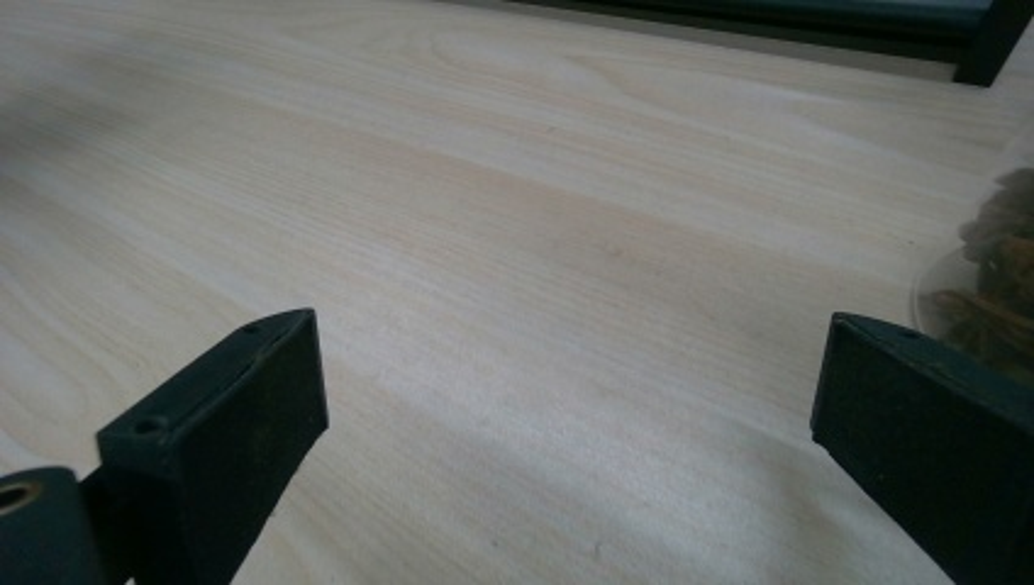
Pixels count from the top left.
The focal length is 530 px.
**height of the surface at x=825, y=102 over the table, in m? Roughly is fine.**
It's 0.00 metres up.

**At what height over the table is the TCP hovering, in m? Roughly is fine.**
The drop is 0.02 metres.

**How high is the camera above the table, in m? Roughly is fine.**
The camera is at 0.11 metres.

